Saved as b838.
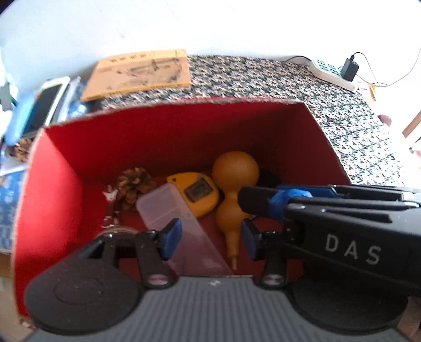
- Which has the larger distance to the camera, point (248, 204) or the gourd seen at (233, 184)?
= gourd seen at (233, 184)
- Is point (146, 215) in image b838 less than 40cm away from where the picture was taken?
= Yes
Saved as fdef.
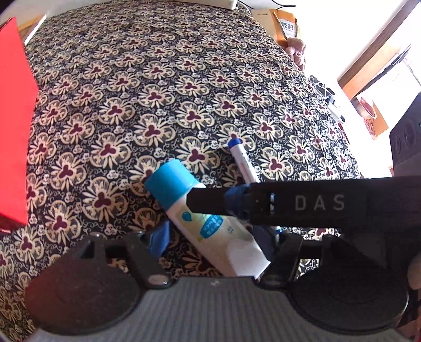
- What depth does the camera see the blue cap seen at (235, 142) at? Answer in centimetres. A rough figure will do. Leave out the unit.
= 19
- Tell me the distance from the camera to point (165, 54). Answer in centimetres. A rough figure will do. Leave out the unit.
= 24
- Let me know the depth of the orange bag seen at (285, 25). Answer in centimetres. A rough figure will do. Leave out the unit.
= 48
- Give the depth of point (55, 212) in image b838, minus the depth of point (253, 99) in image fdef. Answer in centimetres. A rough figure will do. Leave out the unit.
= -9
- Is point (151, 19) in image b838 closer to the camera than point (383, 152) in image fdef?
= Yes
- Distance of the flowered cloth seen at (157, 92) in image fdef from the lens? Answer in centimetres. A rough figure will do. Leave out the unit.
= 21
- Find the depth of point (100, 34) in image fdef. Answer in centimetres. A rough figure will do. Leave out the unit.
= 23
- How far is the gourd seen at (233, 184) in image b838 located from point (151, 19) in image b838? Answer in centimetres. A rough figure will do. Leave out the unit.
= 46
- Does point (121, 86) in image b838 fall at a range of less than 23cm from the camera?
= No
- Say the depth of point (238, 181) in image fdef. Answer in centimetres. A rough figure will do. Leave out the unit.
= 19
